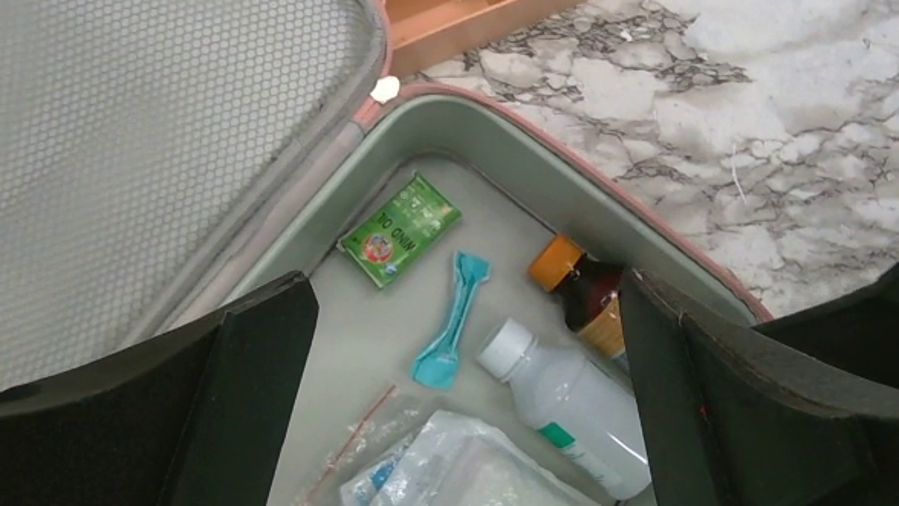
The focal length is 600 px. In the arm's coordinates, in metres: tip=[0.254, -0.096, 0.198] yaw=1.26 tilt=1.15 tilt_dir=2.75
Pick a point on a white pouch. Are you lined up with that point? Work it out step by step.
White pouch: pixel (464, 499)
Spot straight below the gripper: (423, 332)
Gap right in the image: about 0.018 m
Gap up in the image: about -0.076 m
Image right, in the arm's axes = (cos(yaw), sin(yaw)) = (cos(1.26), sin(1.26)) = (0.306, 0.952)
Image up, in the arm's axes = (-sin(yaw), cos(yaw)) = (-0.952, 0.306)
Move = gap right * image right + gap up * image up = 0.018 * (0.306, 0.952) + (-0.076) * (-0.952, 0.306) = (0.078, -0.006) m
Target = tip + move = (0.254, -0.096) + (0.078, -0.006) = (0.332, -0.102) m
Distance to move = sqrt(0.078^2 + (-0.006)^2) = 0.078 m
Lined up (within 0.02 m)? 0.078 >= 0.02, so no
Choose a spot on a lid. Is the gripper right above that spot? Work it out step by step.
Lid: pixel (555, 262)
Spot straight below the gripper: (423, 332)
Gap right in the image: about 0.065 m
Gap up in the image: about 0.033 m
Image right, in the arm's axes = (cos(yaw), sin(yaw)) = (cos(1.26), sin(1.26)) = (0.306, 0.952)
Image up, in the arm's axes = (-sin(yaw), cos(yaw)) = (-0.952, 0.306)
Move = gap right * image right + gap up * image up = 0.065 * (0.306, 0.952) + 0.033 * (-0.952, 0.306) = (-0.012, 0.072) m
Target = tip + move = (0.254, -0.096) + (-0.012, 0.072) = (0.242, -0.024) m
Distance to move = sqrt((-0.012)^2 + 0.072^2) = 0.073 m
Lined up (within 0.02 m)? 0.073 >= 0.02, so no
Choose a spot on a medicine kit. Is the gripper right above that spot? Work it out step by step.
Medicine kit: pixel (219, 161)
Spot straight below the gripper: (423, 332)
Gap right in the image: about -0.087 m
Gap up in the image: about 0.061 m
Image right, in the arm's axes = (cos(yaw), sin(yaw)) = (cos(1.26), sin(1.26)) = (0.306, 0.952)
Image up, in the arm's axes = (-sin(yaw), cos(yaw)) = (-0.952, 0.306)
Move = gap right * image right + gap up * image up = -0.087 * (0.306, 0.952) + 0.061 * (-0.952, 0.306) = (-0.085, -0.064) m
Target = tip + move = (0.254, -0.096) + (-0.085, -0.064) = (0.169, -0.160) m
Distance to move = sqrt((-0.085)^2 + (-0.064)^2) = 0.106 m
Lined up (within 0.02 m)? 0.106 >= 0.02, so no
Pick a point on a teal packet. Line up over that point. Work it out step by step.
Teal packet: pixel (386, 245)
Spot straight below the gripper: (423, 332)
Gap right in the image: about -0.021 m
Gap up in the image: about 0.042 m
Image right, in the arm's axes = (cos(yaw), sin(yaw)) = (cos(1.26), sin(1.26)) = (0.306, 0.952)
Image up, in the arm's axes = (-sin(yaw), cos(yaw)) = (-0.952, 0.306)
Move = gap right * image right + gap up * image up = -0.021 * (0.306, 0.952) + 0.042 * (-0.952, 0.306) = (-0.046, -0.007) m
Target = tip + move = (0.254, -0.096) + (-0.046, -0.007) = (0.208, -0.103) m
Distance to move = sqrt((-0.046)^2 + (-0.007)^2) = 0.047 m
Lined up already (within 0.02 m)? 0.047 >= 0.02, so no
